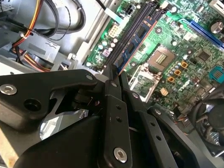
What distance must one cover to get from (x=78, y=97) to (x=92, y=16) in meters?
0.21

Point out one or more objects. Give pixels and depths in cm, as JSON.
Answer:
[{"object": "ram", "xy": [142, 31], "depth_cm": 27.7}]

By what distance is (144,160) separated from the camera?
0.07m

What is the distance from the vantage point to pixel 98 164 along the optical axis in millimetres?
62

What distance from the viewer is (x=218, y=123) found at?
0.866 ft

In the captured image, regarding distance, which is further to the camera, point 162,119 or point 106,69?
point 106,69

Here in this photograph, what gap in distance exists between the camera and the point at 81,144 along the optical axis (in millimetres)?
68

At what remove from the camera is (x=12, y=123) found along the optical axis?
0.06 m

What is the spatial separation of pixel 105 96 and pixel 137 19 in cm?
20.5

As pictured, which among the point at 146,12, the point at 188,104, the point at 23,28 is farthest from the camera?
the point at 188,104

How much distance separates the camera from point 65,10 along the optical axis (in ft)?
0.89

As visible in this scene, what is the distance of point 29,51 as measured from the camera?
0.25 metres

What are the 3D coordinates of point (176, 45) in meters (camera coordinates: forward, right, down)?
(0.299, 0.116, -0.070)

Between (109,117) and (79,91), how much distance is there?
0.03m

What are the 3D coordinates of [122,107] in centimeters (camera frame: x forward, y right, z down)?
(9.4, 0.6, 1.3)

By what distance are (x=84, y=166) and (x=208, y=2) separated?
30.7 centimetres

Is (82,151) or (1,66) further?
(1,66)

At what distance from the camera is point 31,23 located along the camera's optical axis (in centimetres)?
21.7
